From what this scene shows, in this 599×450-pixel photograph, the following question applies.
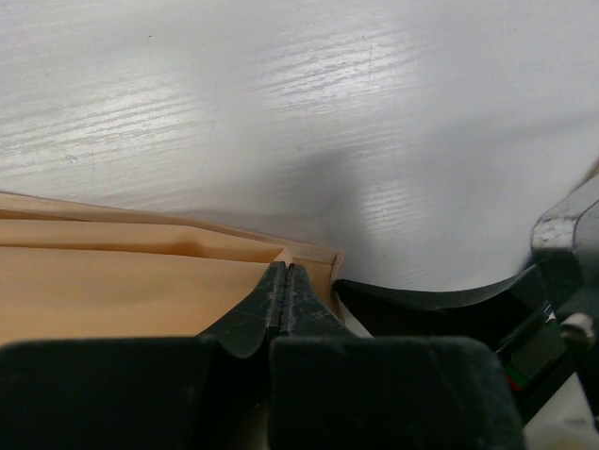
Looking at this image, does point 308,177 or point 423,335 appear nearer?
point 423,335

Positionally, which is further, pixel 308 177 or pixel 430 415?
pixel 308 177

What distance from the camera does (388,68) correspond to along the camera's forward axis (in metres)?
0.190

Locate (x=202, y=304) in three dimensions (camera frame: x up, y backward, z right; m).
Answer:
(-0.040, -0.184, -0.049)

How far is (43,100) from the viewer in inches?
6.50

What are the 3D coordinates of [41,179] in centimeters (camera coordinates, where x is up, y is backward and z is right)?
(2.1, -17.5, -12.3)

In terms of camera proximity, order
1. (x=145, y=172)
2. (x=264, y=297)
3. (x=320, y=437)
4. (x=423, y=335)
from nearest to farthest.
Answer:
1. (x=320, y=437)
2. (x=264, y=297)
3. (x=423, y=335)
4. (x=145, y=172)

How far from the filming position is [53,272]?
0.170m

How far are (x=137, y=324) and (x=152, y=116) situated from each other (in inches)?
4.03

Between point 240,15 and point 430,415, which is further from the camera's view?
point 240,15

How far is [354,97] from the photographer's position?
19.1cm

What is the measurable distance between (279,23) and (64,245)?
0.145 meters

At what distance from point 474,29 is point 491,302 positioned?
14.9 cm

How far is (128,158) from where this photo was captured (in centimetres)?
17.9

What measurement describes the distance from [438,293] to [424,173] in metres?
0.077

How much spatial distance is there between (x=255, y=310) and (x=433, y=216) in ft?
0.523

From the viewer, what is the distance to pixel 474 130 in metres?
0.210

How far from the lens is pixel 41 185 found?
0.575ft

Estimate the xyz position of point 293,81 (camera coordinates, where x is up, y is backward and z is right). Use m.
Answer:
(0.071, -0.183, -0.003)

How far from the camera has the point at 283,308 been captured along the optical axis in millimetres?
96

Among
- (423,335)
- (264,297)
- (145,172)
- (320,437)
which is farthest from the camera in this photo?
(145,172)

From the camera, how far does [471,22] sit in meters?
0.191

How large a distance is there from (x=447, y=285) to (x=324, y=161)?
0.388ft
